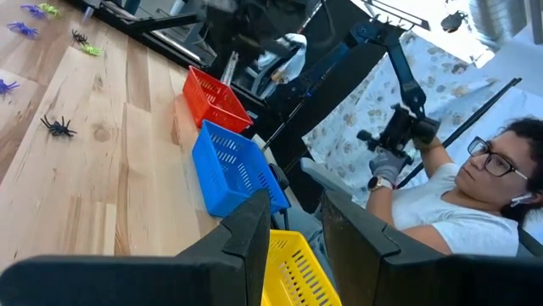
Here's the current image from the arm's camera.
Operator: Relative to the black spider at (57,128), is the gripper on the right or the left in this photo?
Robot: right
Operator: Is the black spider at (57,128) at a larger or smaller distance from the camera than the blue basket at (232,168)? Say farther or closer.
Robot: closer
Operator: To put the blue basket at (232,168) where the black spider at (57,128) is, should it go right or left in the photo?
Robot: left
